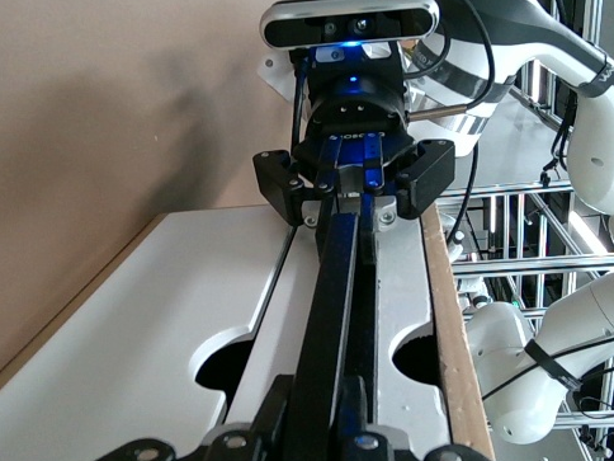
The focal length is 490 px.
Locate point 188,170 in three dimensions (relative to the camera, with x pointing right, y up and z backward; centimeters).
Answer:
(-10.9, 5.6, -46.5)

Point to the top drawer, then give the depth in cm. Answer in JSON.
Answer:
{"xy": [400, 288], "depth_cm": 24.4}

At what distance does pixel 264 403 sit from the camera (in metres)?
0.143

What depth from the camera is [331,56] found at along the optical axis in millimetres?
311

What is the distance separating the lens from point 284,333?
225mm

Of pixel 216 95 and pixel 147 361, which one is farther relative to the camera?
pixel 216 95

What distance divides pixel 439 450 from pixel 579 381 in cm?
79.7

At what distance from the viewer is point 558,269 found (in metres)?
1.403

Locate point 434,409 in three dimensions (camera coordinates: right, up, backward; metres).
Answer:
(0.045, -0.064, -0.173)

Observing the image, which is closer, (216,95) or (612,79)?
(612,79)

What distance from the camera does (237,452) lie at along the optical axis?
11.6 centimetres

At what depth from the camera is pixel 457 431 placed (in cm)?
16.3

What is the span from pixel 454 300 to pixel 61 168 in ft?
0.757

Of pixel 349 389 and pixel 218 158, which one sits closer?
pixel 349 389

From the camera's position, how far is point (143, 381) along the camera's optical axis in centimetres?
21.3

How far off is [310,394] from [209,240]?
0.200 meters

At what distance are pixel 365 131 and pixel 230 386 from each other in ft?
0.563

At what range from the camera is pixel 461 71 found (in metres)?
0.441
